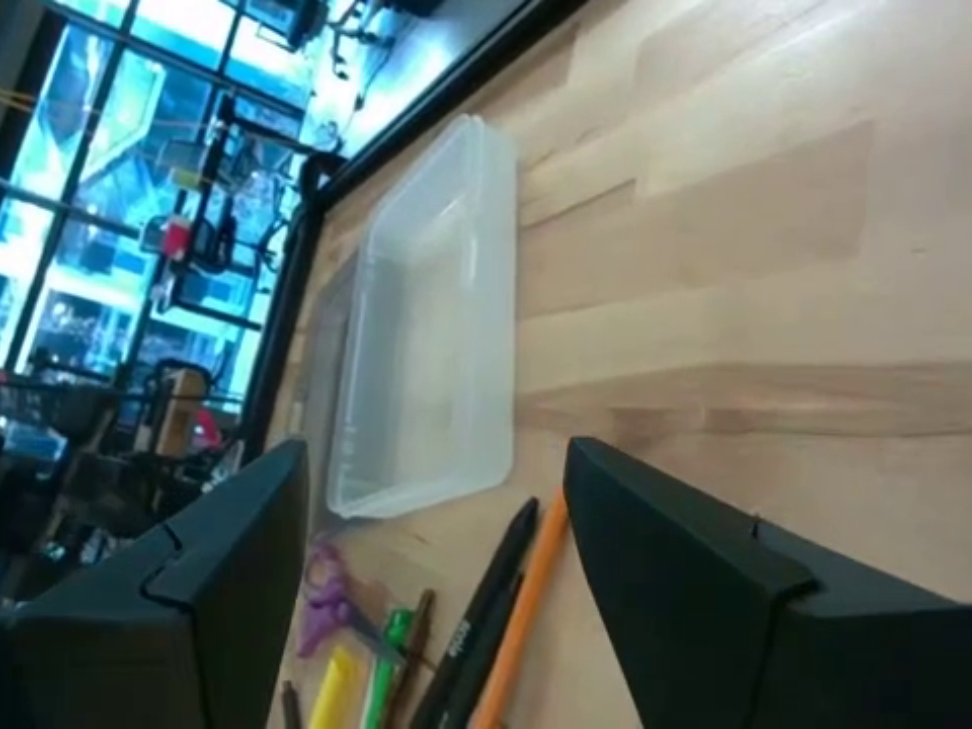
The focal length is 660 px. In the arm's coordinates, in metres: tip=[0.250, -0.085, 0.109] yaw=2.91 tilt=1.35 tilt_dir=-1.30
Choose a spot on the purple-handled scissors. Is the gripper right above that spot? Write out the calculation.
Purple-handled scissors: pixel (333, 614)
Going straight down, the gripper lands at: (923, 584)
Error right in the picture ≈ -0.328 m
Error up in the picture ≈ 0.083 m, after correcting for the viewing angle (in raw pixels, the point is below the landing spot)
Picture right, in the arm's axes = (cos(yaw), sin(yaw)) = (cos(2.91), sin(2.91)) = (-0.973, 0.230)
Picture up, in the arm's axes = (-sin(yaw), cos(yaw)) = (-0.230, -0.973)
Move = error right · picture right + error up · picture up = -0.328 · (-0.973, 0.230) + 0.083 · (-0.230, -0.973) = (0.300, -0.156) m
Target = tip + move = (0.250, -0.085) + (0.300, -0.156) = (0.550, -0.241) m
Distance to move = √(0.300² + (-0.156)²) = 0.338 m
Lined up (within 0.02 m)? 0.338 ≥ 0.02, so no
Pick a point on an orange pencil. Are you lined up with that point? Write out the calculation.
Orange pencil: pixel (499, 687)
Going straight down, the gripper lands at: (923, 584)
Error right in the picture ≈ -0.148 m
Error up in the picture ≈ 0.005 m, after correcting for the viewing angle (in raw pixels, the point is below the landing spot)
Picture right, in the arm's axes = (cos(yaw), sin(yaw)) = (cos(2.91), sin(2.91)) = (-0.973, 0.230)
Picture up, in the arm's axes = (-sin(yaw), cos(yaw)) = (-0.230, -0.973)
Move = error right · picture right + error up · picture up = -0.148 · (-0.973, 0.230) + 0.005 · (-0.230, -0.973) = (0.143, -0.039) m
Target = tip + move = (0.250, -0.085) + (0.143, -0.039) = (0.393, -0.124) m
Distance to move = √(0.143² + (-0.039)²) = 0.148 m
Lined up (within 0.02 m)? 0.148 ≥ 0.02, so no
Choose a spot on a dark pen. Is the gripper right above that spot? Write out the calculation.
Dark pen: pixel (499, 578)
Going straight down, the gripper lands at: (923, 584)
Error right in the picture ≈ -0.148 m
Error up in the picture ≈ 0.048 m
Picture right, in the arm's axes = (cos(yaw), sin(yaw)) = (cos(2.91), sin(2.91)) = (-0.973, 0.230)
Picture up, in the arm's axes = (-sin(yaw), cos(yaw)) = (-0.230, -0.973)
Move = error right · picture right + error up · picture up = -0.148 · (-0.973, 0.230) + 0.048 · (-0.230, -0.973) = (0.133, -0.081) m
Target = tip + move = (0.250, -0.085) + (0.133, -0.081) = (0.383, -0.166) m
Distance to move = √(0.133² + (-0.081)²) = 0.156 m
Lined up (within 0.02 m)? 0.156 ≥ 0.02, so no
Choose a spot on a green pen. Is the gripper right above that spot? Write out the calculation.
Green pen: pixel (399, 620)
Going straight down, the gripper lands at: (923, 584)
Error right in the picture ≈ -0.234 m
Error up in the picture ≈ 0.054 m, after correcting for the viewing angle (in raw pixels, the point is below the landing spot)
Picture right, in the arm's axes = (cos(yaw), sin(yaw)) = (cos(2.91), sin(2.91)) = (-0.973, 0.230)
Picture up, in the arm's axes = (-sin(yaw), cos(yaw)) = (-0.230, -0.973)
Move = error right · picture right + error up · picture up = -0.234 · (-0.973, 0.230) + 0.054 · (-0.230, -0.973) = (0.215, -0.106) m
Target = tip + move = (0.250, -0.085) + (0.215, -0.106) = (0.465, -0.191) m
Distance to move = √(0.215² + (-0.106)²) = 0.240 m
Lined up (within 0.02 m)? 0.240 ≥ 0.02, so no
